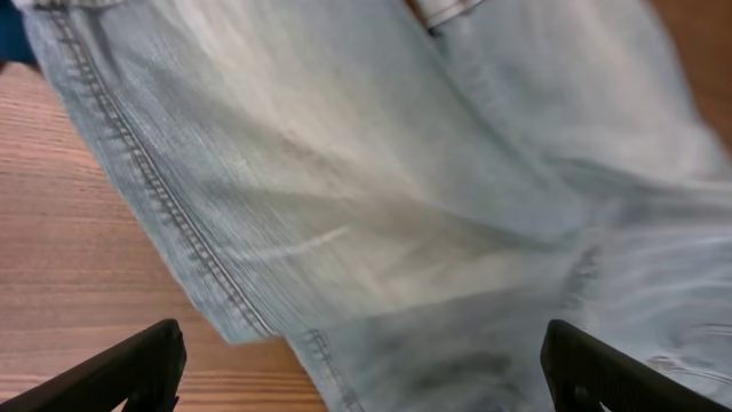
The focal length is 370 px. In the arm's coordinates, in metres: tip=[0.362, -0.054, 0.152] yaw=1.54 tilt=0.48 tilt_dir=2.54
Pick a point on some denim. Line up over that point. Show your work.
Denim: at (407, 192)
Going straight down, the gripper lands at: (300, 241)
Gap right in the image ~ 0.078 m
Gap up in the image ~ 0.034 m
Image right, in the arm's axes = (cos(yaw), sin(yaw)) = (cos(1.54), sin(1.54)) = (0.031, 1.000)
Image up, in the arm's axes = (-sin(yaw), cos(yaw)) = (-1.000, 0.031)
Move = gap right * image right + gap up * image up = 0.078 * (0.031, 1.000) + 0.034 * (-1.000, 0.031) = (-0.032, 0.079) m
Goal = tip + move = (0.362, -0.054) + (-0.032, 0.079) = (0.330, 0.025) m
Length of the move = sqrt((-0.032)**2 + 0.079**2) = 0.085 m
Lined up to begin with (within 0.02 m)? 0.085 >= 0.02, so no
